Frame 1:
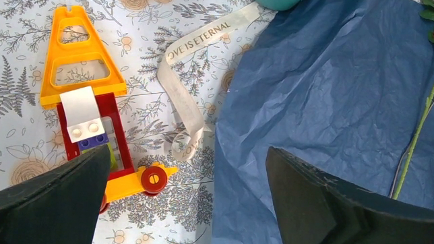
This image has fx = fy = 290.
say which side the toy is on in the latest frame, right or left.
Left.

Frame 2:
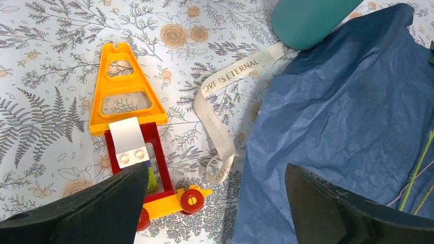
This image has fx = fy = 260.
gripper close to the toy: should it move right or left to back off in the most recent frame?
Right.

